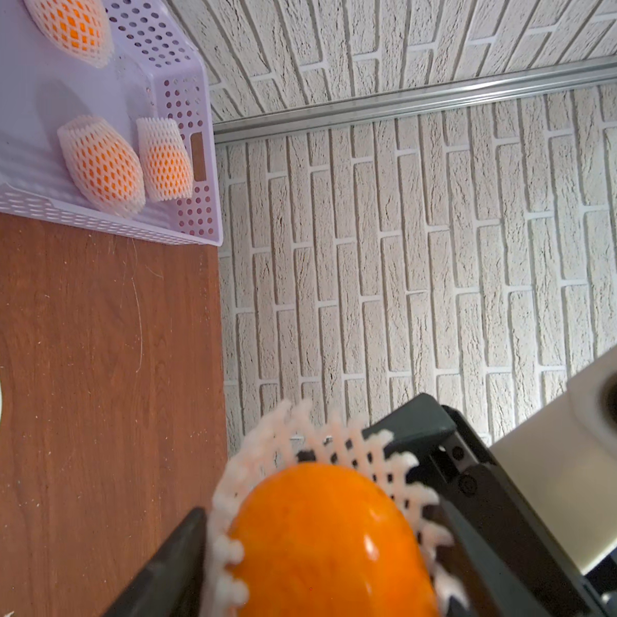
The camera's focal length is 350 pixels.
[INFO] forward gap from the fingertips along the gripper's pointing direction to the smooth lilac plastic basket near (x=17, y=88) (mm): 304
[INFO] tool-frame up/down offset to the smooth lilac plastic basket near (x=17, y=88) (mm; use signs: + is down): -121
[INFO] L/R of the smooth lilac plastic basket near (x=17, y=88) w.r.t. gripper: left
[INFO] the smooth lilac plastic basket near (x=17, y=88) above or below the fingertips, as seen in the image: above
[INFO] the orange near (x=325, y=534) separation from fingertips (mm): 22
